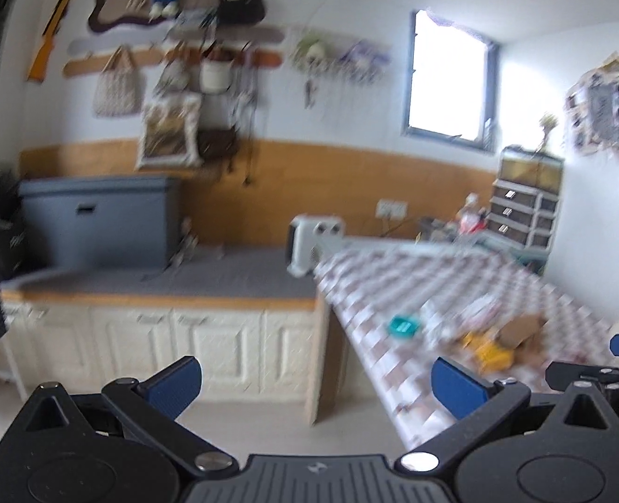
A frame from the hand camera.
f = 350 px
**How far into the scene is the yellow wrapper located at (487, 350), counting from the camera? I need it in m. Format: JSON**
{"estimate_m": 0.458}

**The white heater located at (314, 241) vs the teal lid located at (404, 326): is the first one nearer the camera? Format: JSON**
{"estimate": false}

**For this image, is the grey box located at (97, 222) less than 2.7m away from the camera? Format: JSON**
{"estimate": true}

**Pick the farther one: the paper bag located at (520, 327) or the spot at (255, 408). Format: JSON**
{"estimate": "spot at (255, 408)"}

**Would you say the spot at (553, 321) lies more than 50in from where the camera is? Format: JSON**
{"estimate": false}

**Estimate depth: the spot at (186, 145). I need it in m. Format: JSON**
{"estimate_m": 1.447}

